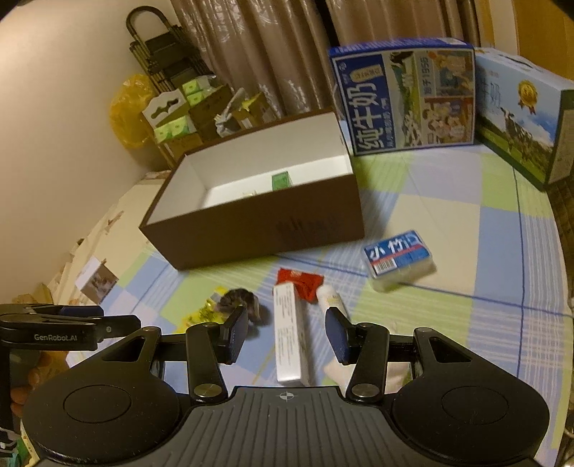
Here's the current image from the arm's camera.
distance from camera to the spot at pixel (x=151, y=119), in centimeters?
133.5 centimeters
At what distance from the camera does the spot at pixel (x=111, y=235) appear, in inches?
51.6 inches
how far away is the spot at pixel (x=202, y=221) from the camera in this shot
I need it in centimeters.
37.6 centimeters
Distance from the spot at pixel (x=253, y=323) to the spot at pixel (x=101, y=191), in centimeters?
173.7 centimeters
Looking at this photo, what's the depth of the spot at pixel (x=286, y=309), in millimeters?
313 millimeters
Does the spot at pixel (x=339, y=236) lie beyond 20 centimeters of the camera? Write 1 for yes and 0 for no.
1
